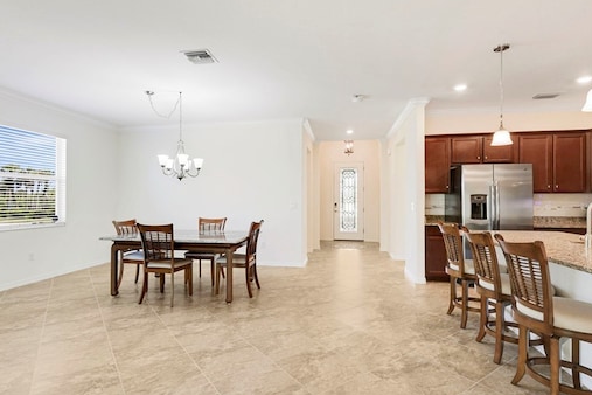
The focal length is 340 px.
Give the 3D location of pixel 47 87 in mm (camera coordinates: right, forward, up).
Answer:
(-3244, 4234, 1435)

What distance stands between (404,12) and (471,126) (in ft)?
11.7

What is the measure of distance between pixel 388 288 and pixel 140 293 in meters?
3.33

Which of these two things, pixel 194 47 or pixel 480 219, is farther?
pixel 480 219

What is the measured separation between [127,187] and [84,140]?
1.22m

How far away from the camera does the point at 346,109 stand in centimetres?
546

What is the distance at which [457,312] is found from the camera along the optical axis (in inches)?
147

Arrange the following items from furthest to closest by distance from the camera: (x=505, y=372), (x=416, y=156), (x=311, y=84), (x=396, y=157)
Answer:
(x=396, y=157) → (x=416, y=156) → (x=311, y=84) → (x=505, y=372)

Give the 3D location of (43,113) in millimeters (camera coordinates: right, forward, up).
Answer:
(-3886, 4995, 1282)

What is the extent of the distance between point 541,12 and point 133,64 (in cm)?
373

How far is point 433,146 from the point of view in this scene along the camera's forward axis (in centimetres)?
538

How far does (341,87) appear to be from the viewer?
437 centimetres

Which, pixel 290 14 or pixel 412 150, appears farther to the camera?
pixel 412 150

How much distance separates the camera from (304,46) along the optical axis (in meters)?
3.18

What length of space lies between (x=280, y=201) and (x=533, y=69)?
3981 millimetres

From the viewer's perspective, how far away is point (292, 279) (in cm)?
512

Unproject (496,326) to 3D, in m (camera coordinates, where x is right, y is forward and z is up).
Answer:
(1.53, 2.63, -0.99)

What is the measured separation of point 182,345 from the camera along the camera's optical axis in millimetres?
2790

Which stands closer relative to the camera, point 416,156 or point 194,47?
point 194,47

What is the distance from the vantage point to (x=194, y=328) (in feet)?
10.4

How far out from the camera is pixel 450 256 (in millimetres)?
3506

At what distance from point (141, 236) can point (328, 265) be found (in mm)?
3541

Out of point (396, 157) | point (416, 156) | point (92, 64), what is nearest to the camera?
point (92, 64)
